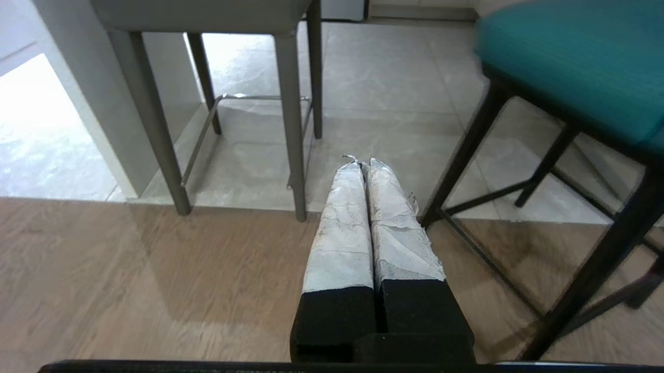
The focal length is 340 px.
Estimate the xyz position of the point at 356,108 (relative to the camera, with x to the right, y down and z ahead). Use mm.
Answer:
(98, -366, 1486)

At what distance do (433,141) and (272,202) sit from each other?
667 mm

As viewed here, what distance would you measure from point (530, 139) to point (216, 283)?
124.5 cm

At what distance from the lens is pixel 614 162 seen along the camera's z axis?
1.06 m

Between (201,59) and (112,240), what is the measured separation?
614 mm

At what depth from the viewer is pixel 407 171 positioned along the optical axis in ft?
3.88

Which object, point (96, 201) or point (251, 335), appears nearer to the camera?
point (251, 335)

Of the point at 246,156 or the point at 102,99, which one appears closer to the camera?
the point at 102,99

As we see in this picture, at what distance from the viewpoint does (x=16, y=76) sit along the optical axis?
5.231 feet

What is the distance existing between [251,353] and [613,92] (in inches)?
30.87

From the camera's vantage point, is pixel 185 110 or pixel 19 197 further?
pixel 185 110

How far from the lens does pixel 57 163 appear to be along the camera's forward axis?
1.16 metres

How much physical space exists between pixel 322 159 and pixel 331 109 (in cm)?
35.7

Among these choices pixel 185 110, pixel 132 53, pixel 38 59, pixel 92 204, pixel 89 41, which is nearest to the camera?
pixel 132 53

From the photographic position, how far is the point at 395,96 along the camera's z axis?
1.56m

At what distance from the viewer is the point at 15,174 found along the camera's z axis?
43.84 inches

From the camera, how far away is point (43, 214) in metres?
0.99

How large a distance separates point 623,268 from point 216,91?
63.95 inches

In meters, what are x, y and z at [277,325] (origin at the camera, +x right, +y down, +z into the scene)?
(-0.133, 0.311, 0.789)

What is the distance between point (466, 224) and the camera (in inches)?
39.88

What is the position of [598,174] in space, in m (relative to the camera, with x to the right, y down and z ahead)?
(0.909, -0.059, 1.159)

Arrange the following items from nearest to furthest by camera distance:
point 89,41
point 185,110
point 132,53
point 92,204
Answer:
point 132,53
point 89,41
point 92,204
point 185,110

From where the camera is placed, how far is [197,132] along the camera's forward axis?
132.2 centimetres
